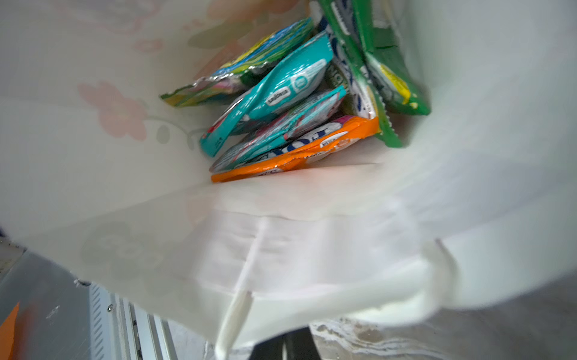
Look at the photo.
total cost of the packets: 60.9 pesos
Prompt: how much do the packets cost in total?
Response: 60.9 pesos

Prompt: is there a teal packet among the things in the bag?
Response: yes, there's a teal packet in there.

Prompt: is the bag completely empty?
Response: no, there are several shiny packets inside it.

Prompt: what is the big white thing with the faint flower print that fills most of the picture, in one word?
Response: bag

Prompt: Which is nearest the camera out of point (x=107, y=343) and the snacks near (x=290, y=103)?
Response: the snacks near (x=290, y=103)

